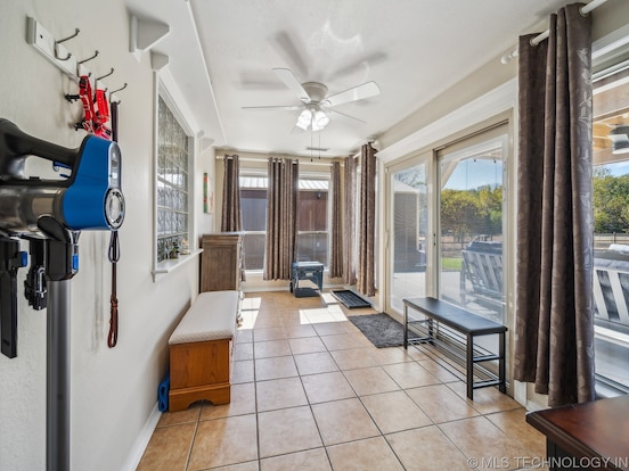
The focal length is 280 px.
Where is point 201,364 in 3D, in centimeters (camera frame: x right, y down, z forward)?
(-79, 89, 190)

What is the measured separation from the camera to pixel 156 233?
5.79 ft

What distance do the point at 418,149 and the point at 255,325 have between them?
9.31ft

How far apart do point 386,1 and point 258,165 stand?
3.72m

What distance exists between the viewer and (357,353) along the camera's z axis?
271 cm

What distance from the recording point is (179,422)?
1762 mm

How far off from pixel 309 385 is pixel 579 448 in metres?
1.80

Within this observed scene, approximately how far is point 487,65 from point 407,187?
1508mm

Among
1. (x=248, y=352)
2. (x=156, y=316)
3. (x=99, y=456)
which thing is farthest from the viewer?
(x=248, y=352)

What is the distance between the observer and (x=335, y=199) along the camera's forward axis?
5.19 m

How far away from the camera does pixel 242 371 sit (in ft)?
7.79

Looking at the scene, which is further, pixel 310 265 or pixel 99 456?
pixel 310 265

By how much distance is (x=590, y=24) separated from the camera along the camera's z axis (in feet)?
4.92

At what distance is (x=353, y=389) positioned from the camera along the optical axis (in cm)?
212

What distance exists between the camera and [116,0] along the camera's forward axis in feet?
4.21

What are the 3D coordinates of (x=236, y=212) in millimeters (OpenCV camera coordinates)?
(-1364, -409, 4768)

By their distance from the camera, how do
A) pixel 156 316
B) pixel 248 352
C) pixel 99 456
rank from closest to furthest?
pixel 99 456 → pixel 156 316 → pixel 248 352

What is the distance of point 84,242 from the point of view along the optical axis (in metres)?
1.01

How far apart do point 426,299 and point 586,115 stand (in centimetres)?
188

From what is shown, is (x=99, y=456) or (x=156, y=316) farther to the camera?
(x=156, y=316)

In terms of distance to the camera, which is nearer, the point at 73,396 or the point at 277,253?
the point at 73,396

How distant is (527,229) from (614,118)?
734mm

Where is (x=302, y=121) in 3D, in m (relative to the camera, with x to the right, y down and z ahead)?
(-0.12, -1.13, 2.70)
